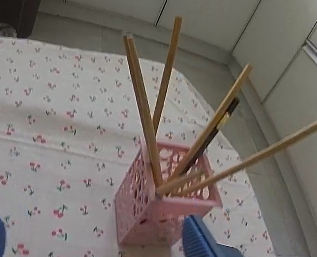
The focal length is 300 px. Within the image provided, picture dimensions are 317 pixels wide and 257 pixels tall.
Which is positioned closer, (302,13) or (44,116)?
(44,116)

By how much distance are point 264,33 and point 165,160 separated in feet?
3.591

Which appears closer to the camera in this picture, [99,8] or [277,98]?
[277,98]

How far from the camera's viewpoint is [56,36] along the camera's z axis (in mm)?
1073

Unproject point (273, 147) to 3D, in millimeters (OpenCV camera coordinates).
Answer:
(105, 16, 260)

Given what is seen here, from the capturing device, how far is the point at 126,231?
0.300 m

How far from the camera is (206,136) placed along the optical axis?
1.049ft

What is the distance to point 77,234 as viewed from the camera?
0.993 feet

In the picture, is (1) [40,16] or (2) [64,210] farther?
(1) [40,16]

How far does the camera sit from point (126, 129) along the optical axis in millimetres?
442

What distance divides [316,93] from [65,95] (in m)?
0.821

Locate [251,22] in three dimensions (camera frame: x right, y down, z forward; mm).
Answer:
(452, -487, 1303)

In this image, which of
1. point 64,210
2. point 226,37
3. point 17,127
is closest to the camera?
point 64,210

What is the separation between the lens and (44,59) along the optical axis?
48.8cm

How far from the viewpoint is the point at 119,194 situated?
0.348 m

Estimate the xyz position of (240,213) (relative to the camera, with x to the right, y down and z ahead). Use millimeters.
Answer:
(129, 126, 432)

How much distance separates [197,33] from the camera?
1351mm

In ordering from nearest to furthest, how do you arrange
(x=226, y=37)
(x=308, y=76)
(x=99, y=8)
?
(x=308, y=76) → (x=99, y=8) → (x=226, y=37)

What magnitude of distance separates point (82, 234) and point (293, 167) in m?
0.853

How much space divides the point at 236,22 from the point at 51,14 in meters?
0.833

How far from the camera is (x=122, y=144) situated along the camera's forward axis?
16.75 inches

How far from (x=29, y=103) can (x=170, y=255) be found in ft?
0.921

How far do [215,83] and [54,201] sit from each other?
1.110 metres
